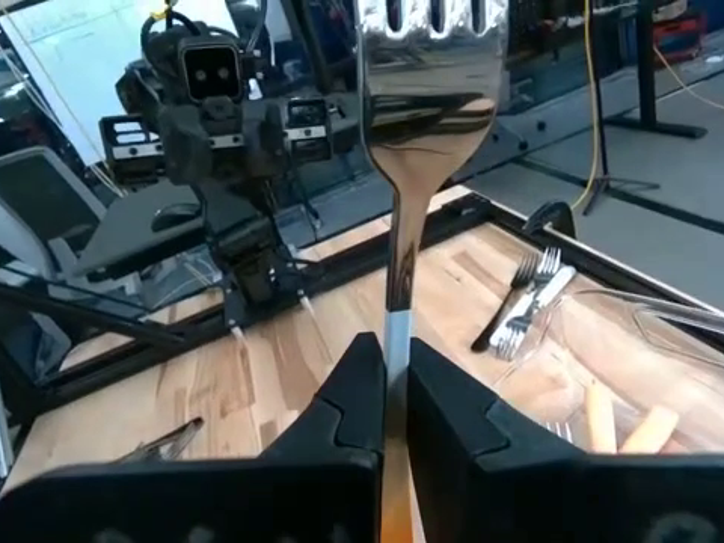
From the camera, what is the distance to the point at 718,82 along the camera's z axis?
11.037ft

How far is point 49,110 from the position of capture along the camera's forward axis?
292.7 cm

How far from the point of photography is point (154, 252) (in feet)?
3.44

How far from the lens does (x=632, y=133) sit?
122.24 inches

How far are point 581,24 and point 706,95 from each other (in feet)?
5.12

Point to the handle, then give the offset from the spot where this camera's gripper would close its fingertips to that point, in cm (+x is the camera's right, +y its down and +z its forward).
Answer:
[394, 320], offset (-0.3, -0.9, -1.7)

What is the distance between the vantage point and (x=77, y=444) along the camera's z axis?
0.59 metres

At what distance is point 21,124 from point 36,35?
2.022 ft

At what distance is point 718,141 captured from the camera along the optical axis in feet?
8.67

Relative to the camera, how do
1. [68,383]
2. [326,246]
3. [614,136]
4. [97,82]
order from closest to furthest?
[68,383] < [326,246] < [97,82] < [614,136]

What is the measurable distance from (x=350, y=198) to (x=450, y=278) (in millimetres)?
2999

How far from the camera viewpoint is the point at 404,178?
0.09 meters

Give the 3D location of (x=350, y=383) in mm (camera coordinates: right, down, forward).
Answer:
(-2, 18, 79)

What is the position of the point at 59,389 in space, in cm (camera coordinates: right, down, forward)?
(-43.4, 17.0, 68.7)

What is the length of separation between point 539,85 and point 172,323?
381.0 centimetres

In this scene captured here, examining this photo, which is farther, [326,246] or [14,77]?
[14,77]

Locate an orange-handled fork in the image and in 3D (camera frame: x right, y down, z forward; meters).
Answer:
[426,91], at (0.011, -0.031, 0.083)

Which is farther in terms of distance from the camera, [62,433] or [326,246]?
[326,246]

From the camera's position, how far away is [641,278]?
1.659 feet
